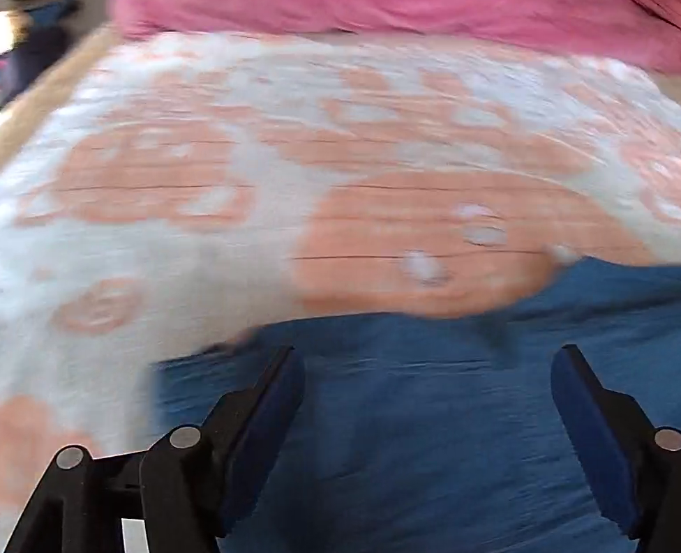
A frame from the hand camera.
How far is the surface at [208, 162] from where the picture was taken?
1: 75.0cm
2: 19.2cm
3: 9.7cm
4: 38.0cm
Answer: 4
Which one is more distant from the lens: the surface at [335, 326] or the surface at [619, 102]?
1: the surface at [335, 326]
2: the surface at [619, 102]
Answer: 2
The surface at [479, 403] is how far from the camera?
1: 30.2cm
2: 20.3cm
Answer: 2
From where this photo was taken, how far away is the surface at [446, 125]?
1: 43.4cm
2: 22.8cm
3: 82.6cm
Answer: 1
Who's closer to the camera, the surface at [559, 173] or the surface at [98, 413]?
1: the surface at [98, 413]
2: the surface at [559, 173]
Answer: 1
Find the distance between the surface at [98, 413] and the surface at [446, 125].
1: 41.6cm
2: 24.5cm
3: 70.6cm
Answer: 1
